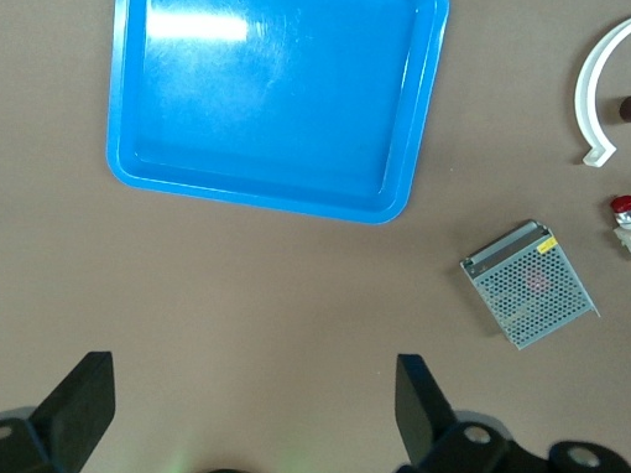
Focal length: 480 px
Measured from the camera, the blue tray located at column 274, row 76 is 20.5 inches away.
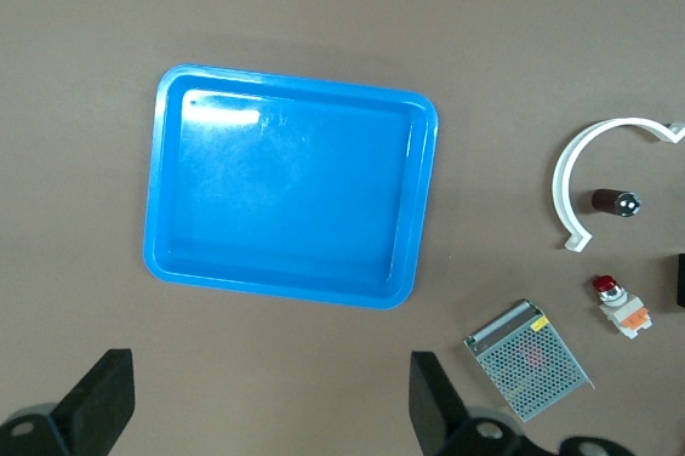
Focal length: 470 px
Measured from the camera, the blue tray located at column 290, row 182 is 23.2 inches away.
